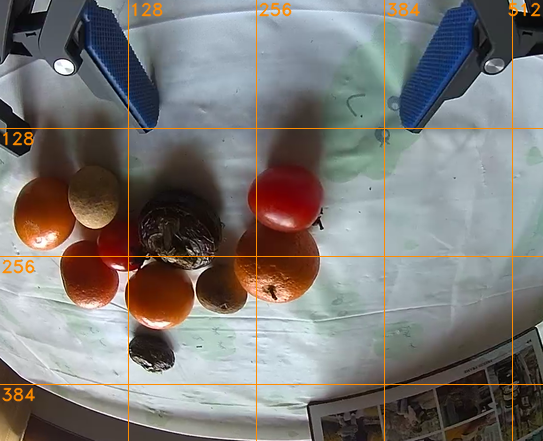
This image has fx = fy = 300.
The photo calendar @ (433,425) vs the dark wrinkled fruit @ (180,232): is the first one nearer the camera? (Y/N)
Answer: N
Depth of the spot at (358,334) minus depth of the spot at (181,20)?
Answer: about 115 millimeters
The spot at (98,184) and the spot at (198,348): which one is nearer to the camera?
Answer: the spot at (98,184)
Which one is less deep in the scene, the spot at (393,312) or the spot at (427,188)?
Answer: the spot at (427,188)
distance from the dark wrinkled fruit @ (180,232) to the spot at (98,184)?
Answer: about 43 millimeters
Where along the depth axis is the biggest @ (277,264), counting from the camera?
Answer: about 122 millimeters
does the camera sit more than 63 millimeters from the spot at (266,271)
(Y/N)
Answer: Y
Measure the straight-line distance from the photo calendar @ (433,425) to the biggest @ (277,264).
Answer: about 290 millimeters
